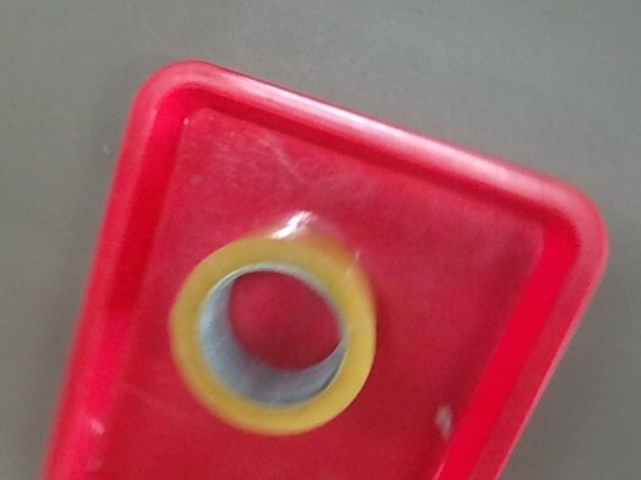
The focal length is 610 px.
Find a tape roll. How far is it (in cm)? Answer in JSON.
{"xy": [267, 399], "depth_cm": 34.6}
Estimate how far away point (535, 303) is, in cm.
33.4
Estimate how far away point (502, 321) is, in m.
0.350
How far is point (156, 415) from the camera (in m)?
0.411
